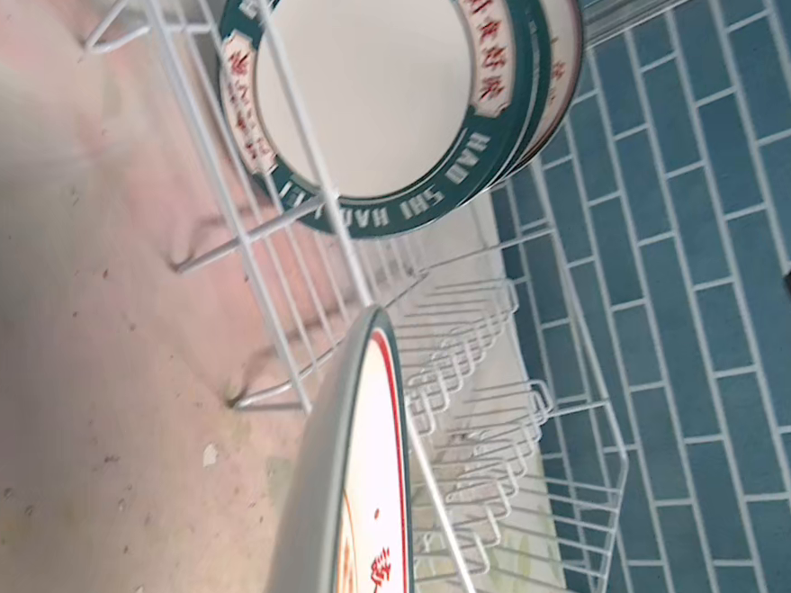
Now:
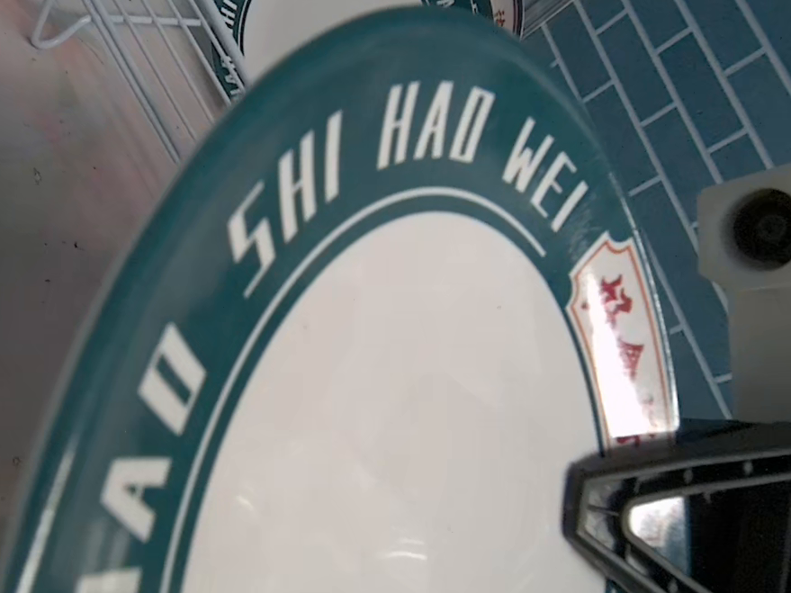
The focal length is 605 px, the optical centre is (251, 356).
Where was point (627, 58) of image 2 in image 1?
[665, 104]
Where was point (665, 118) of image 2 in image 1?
[690, 174]
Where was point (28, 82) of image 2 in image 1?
[74, 86]
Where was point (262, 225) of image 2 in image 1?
moved
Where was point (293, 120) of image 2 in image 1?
moved
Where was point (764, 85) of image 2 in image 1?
out of view
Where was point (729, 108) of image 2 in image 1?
[754, 179]
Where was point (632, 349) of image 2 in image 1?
moved
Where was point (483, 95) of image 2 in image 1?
moved
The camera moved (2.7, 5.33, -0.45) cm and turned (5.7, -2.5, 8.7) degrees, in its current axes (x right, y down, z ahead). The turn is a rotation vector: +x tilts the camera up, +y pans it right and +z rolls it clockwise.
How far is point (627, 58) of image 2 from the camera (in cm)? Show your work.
Same point in image 1: (665, 104)
Lens distortion: small, but non-square pixels can throw off triangulation
Depth ≈ 70.9 cm
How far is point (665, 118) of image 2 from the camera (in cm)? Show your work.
Same point in image 1: (690, 174)
Lens distortion: small, but non-square pixels can throw off triangulation
Depth ≈ 68.6 cm
